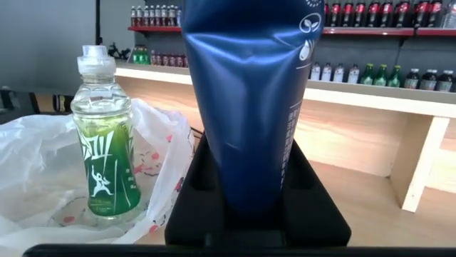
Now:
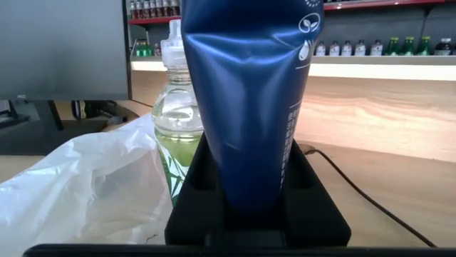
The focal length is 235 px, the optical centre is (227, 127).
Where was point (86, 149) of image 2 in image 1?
[30, 124]
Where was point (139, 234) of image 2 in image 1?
[70, 194]
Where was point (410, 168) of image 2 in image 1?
hidden
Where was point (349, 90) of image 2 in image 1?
hidden
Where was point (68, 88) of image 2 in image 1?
[49, 83]
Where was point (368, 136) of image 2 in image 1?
hidden
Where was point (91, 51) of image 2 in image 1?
[70, 54]
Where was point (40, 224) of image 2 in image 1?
out of view
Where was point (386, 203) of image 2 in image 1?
hidden
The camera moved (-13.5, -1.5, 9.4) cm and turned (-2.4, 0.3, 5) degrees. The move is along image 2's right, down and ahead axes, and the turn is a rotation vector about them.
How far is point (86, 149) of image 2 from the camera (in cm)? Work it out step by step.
Match in image 1: (30, 124)
Lens distortion: small
Without the rotation = (30, 124) rotated by (2.4, -0.3, -5) degrees = (28, 131)
Parallax in x = 28 − 86 = -58 px
Pixels from centre = 28 − 227 = -199 px
Depth = (focal length × move right − pixels from centre × move ahead) ÷ parallax = (235 × (-13.5) − (-199) × 9.4) ÷ (-58) = (-3172.5 − (-1870.6)) ÷ (-58) = -1301.9 ÷ (-58) = 22.4 cm
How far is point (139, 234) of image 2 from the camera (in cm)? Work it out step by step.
Match in image 1: (70, 194)
Lens distortion: small
Without the rotation = (70, 194) rotated by (2.4, -0.3, -5) degrees = (76, 197)
Parallax in x = 76 − 139 = -63 px
Pixels from centre = 76 − 227 = -151 px
Depth = (focal length × move right − pixels from centre × move ahead) ÷ parallax = (235 × (-13.5) − (-151) × 9.4) ÷ (-63) = (-3172.5 − (-1419.4)) ÷ (-63) = -1753.1 ÷ (-63) = 27.8 cm
